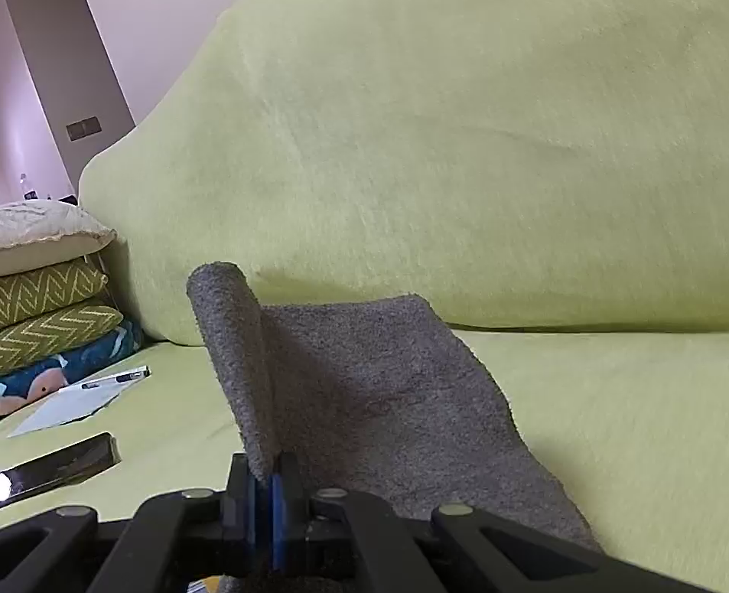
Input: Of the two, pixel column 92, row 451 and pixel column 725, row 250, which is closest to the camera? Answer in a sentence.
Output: Between pixel column 92, row 451 and pixel column 725, row 250, the one that comes first in depth is pixel column 725, row 250.
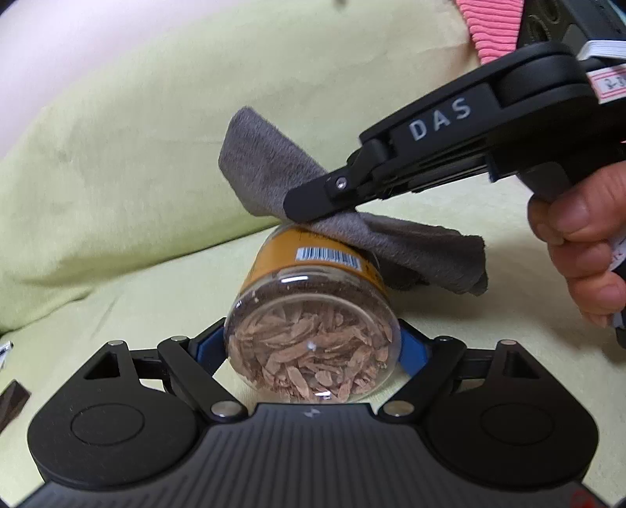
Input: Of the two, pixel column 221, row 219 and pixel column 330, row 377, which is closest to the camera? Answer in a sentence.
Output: Between pixel column 221, row 219 and pixel column 330, row 377, the one that comes first in depth is pixel column 330, row 377.
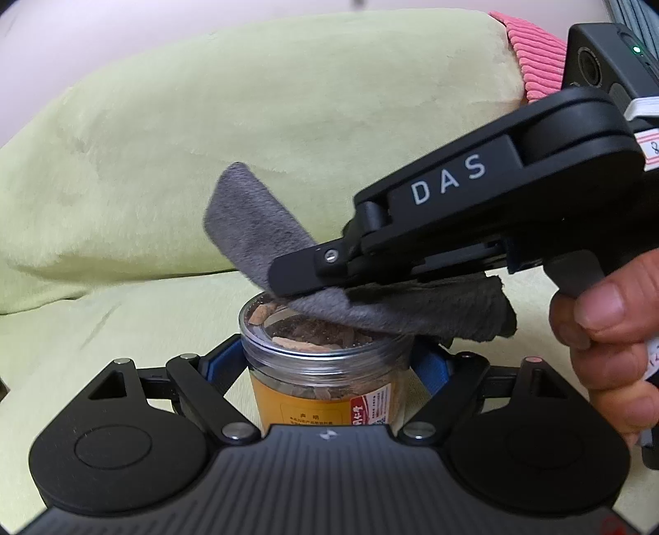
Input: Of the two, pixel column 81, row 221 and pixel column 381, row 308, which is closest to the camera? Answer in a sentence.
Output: Between pixel column 81, row 221 and pixel column 381, row 308, the one that comes first in depth is pixel column 381, row 308.
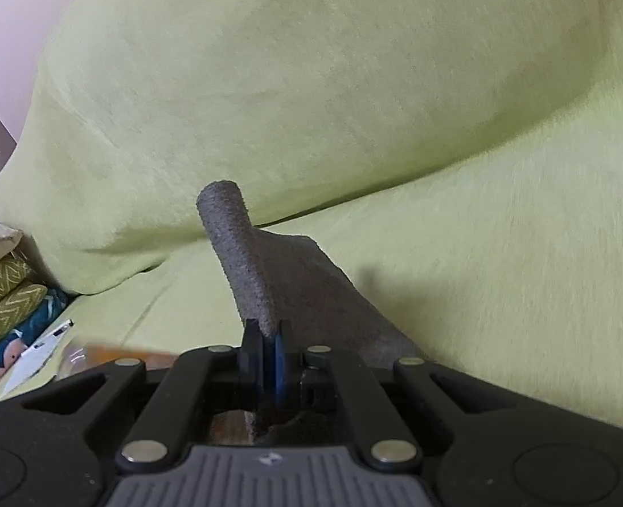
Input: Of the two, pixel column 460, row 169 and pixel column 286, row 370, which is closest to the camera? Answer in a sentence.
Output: Between pixel column 460, row 169 and pixel column 286, row 370, the one that comes first in depth is pixel column 286, row 370.
